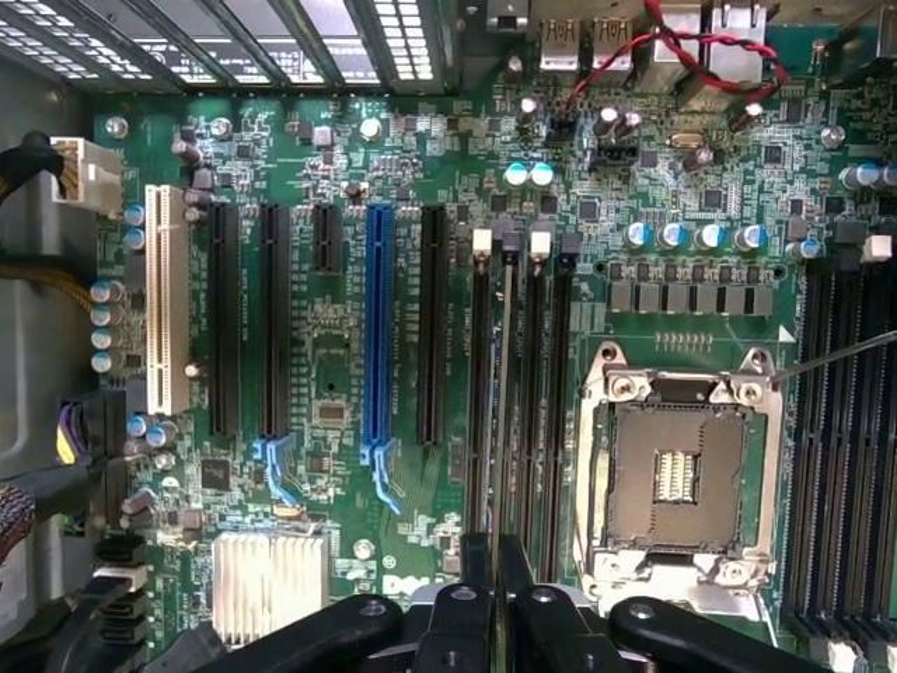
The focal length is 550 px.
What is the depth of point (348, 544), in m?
0.224
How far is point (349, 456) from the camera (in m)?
0.221
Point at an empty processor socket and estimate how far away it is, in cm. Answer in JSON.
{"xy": [680, 470], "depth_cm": 21.4}
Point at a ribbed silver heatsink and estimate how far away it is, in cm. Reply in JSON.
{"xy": [269, 575], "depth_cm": 21.7}
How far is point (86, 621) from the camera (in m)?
0.201
